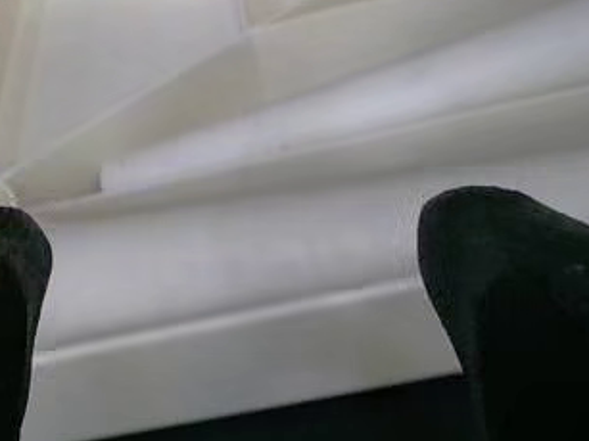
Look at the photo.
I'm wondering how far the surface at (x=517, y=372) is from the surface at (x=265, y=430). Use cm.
10.9 centimeters
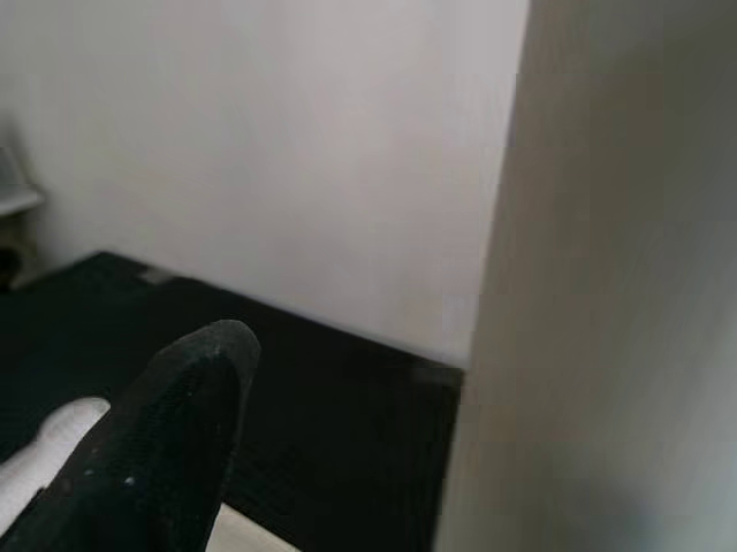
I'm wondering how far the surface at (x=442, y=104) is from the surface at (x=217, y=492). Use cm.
37.5 centimeters
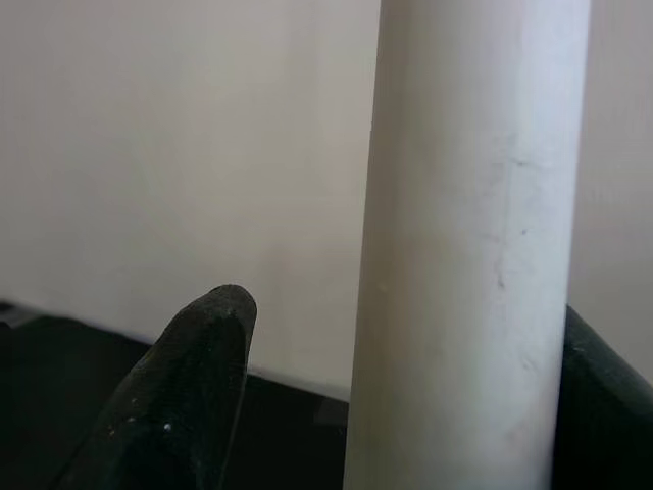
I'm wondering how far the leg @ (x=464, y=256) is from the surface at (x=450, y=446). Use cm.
2.8 centimeters
